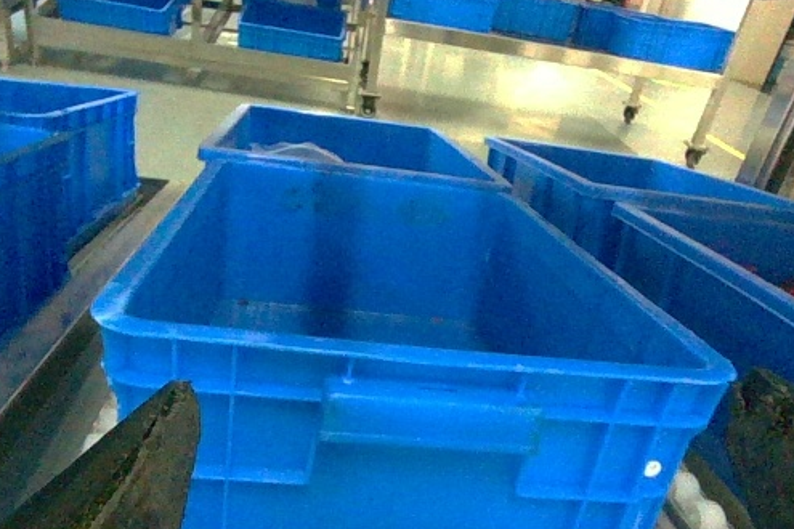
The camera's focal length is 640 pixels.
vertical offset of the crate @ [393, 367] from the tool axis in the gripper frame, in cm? The gripper should go 10.2 centimeters down.
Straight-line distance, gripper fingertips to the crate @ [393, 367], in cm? It measures 18.9 centimeters.
